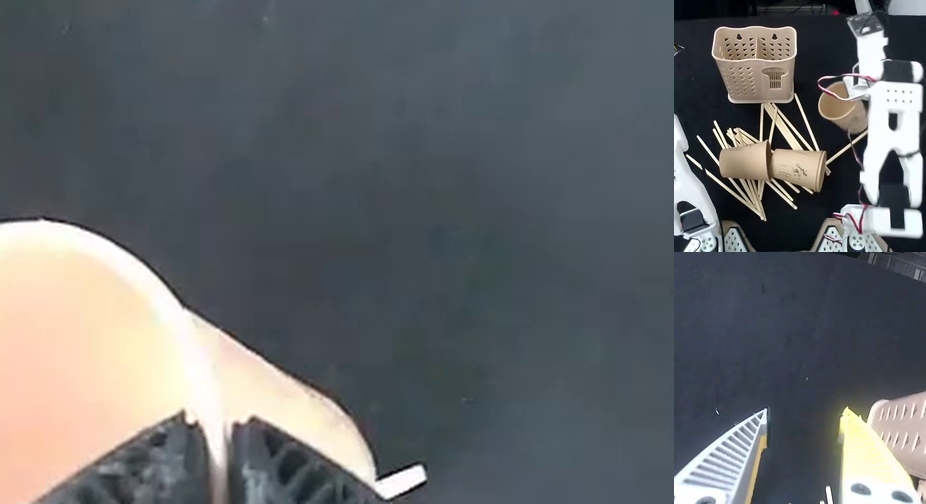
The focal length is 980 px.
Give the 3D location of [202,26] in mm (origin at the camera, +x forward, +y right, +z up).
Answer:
(239, -32, 54)

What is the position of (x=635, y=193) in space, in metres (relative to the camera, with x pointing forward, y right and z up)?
(0.255, 0.075, 0.014)

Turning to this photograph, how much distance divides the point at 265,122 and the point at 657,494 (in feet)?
0.458

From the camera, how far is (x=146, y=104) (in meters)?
0.238

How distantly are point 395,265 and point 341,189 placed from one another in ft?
0.076

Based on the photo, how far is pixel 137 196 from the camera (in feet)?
0.781

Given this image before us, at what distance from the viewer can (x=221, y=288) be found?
242 millimetres

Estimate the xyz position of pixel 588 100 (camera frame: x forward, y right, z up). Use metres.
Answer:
(0.252, 0.062, 0.037)

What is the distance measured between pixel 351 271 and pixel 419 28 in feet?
0.201

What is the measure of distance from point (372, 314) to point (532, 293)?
4.1cm

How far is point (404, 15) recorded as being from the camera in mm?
245

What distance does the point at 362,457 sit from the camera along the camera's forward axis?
239mm

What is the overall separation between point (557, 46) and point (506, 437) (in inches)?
3.89

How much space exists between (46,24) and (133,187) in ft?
0.141

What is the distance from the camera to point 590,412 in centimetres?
25.6

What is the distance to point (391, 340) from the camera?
0.812 feet

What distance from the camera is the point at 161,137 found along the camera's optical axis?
0.238 meters

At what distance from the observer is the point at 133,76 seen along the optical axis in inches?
9.32
